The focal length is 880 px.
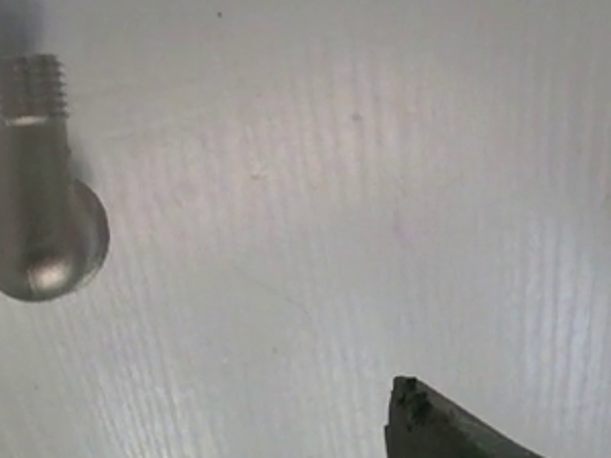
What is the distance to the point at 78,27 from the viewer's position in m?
0.167

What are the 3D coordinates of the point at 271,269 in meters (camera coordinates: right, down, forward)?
(-0.009, 0.010, 0.218)

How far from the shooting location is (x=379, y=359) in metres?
0.251

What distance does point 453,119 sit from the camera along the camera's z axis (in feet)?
0.702

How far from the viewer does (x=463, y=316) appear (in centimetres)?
25.4

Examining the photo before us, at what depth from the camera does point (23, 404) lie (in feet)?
0.694

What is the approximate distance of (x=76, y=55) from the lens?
17.0cm

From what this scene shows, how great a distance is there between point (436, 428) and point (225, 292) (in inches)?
4.06

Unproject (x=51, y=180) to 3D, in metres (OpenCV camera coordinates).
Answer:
(-0.048, -0.009, 0.161)

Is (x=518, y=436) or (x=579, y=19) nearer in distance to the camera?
(x=579, y=19)

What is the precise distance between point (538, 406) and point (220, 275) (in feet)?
0.432

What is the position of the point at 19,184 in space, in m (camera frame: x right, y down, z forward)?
(-0.054, -0.008, 0.159)

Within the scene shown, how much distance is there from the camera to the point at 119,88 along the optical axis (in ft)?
0.581

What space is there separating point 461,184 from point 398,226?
19 mm

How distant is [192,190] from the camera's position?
0.647 ft

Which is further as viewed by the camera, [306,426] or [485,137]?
[306,426]

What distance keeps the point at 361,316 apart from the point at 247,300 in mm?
35

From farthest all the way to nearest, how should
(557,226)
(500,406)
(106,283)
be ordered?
(500,406)
(557,226)
(106,283)

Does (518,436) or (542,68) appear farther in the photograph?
(518,436)

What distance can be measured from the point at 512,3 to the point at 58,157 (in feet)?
0.347

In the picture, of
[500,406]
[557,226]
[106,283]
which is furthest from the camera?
[500,406]

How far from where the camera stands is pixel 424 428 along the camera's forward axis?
126 millimetres

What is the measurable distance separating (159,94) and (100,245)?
1.39 inches
